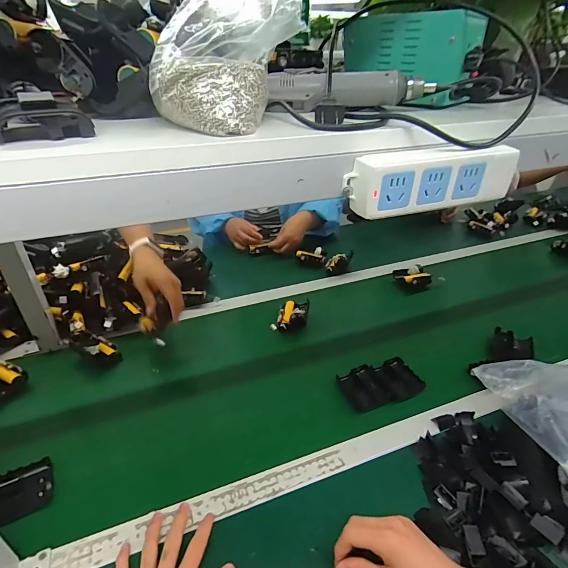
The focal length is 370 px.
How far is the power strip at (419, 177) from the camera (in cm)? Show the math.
Opposite edges: (342, 190), (518, 171)
Real size: about 17.0 cm
Size in pixels = sqrt((518 - 342)^2 + (190 - 171)^2) = 177 px
Distance from the camera = focal length * real size / size in pixels = 370 * 17.0 / 177 = 35.5 cm
